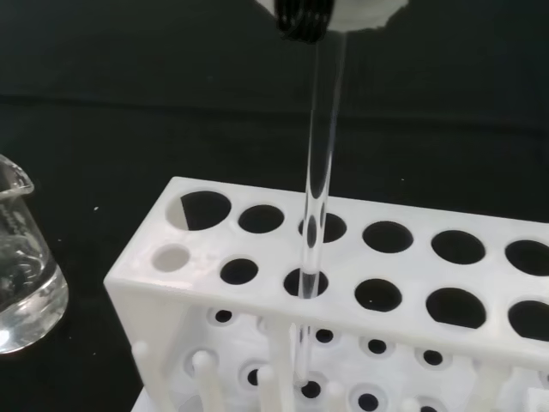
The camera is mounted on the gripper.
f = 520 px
Seen from the camera, point 514,190 lies at a depth of 371 millimetres.
Point 9,348 and point 8,33 sit about 490 millimetres from each other.
Relative to the camera, point 69,263 sits at a depth of 348 millimetres.
In this photo, of point 510,153 and point 8,33, the one closer to the camera is point 510,153.
Of the pair point 234,61 and point 9,348, the one farther out is point 234,61.
The camera is separated from point 234,304 by 203 millimetres.
The distance of point 234,61 from point 510,153 is about 288 millimetres.
